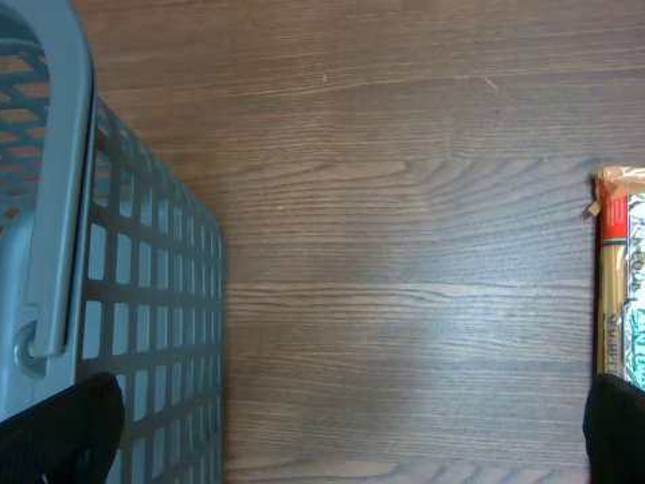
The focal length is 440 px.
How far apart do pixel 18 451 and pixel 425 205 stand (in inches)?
15.59

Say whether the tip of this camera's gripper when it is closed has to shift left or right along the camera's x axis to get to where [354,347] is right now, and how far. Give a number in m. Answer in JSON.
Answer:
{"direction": "right", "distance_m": 0.026}

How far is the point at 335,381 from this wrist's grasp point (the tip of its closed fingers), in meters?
0.334

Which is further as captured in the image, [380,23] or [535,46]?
[380,23]

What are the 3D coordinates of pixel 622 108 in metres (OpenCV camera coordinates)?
(0.296, -0.132, 0.410)

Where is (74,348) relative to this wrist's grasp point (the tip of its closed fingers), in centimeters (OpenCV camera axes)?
(-9.6, 0.5, 7.0)

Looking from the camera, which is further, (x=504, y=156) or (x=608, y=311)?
(x=504, y=156)

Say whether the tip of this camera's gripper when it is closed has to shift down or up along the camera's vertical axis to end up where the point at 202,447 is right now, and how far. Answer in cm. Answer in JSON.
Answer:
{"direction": "down", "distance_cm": 12.5}

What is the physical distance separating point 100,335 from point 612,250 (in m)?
0.395

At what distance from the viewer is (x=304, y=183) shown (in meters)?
0.455

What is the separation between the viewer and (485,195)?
0.419 meters

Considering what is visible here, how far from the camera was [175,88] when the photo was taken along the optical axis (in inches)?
19.82

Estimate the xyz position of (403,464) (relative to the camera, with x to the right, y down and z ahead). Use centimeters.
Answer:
(7.4, 20.2, 39.0)

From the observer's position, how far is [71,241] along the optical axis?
0.164 meters

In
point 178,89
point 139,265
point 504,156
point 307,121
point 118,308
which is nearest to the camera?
point 118,308

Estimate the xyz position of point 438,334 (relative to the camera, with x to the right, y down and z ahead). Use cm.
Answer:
(11.0, 8.7, 40.4)

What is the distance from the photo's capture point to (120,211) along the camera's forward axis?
24.8 centimetres

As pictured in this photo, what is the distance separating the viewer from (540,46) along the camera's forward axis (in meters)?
0.436

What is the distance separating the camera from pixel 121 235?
23.4cm

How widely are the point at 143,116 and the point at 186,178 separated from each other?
0.095 meters

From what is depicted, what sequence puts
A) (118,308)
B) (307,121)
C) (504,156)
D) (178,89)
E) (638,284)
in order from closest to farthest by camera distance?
(118,308), (638,284), (504,156), (307,121), (178,89)

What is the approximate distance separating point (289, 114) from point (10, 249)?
32.0 centimetres

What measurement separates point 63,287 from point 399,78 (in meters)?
0.393

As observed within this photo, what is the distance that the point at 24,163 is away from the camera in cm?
36.6

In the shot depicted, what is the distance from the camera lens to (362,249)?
432 millimetres

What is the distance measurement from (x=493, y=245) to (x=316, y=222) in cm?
17.5

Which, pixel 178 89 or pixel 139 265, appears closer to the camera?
pixel 139 265
